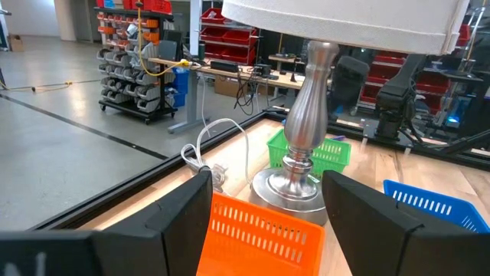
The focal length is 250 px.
### What's the spacing between the jaw tips and the orange tray @ (260,229)? (Unit: centimetres) Tell me briefly.
Something like 20.4cm.

